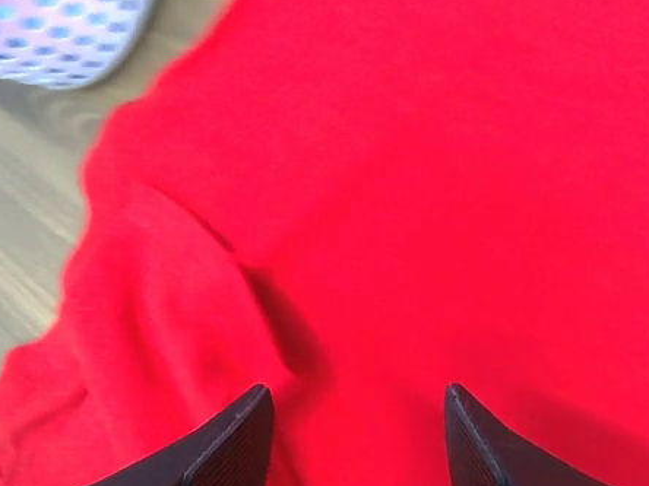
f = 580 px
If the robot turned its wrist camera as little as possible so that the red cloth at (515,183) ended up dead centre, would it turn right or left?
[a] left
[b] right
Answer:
b
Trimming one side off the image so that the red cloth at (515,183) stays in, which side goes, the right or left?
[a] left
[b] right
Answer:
a
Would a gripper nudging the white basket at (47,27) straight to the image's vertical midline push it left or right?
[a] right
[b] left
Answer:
a
